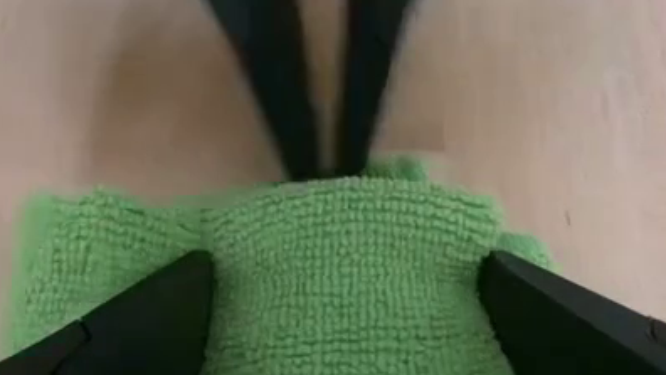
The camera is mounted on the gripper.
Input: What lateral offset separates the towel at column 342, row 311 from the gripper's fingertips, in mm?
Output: left 4 mm
